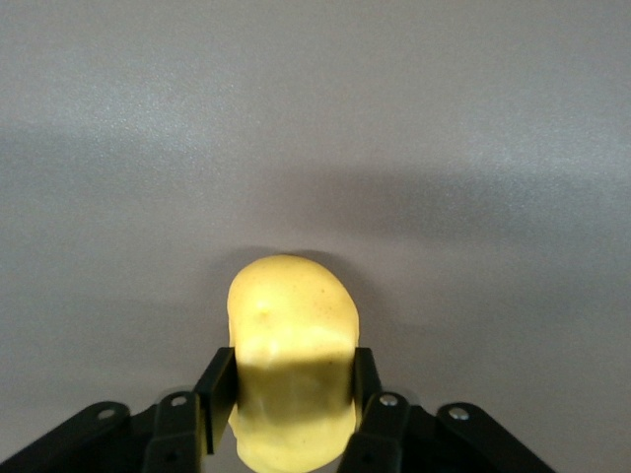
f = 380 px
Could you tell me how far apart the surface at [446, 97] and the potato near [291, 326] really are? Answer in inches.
4.5 inches

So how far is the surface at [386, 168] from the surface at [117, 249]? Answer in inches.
5.1 inches

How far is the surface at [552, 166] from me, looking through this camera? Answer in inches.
6.5 inches

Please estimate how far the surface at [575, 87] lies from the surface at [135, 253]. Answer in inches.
8.2 inches

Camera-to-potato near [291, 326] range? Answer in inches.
5.6 inches

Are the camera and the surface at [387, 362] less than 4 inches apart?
no

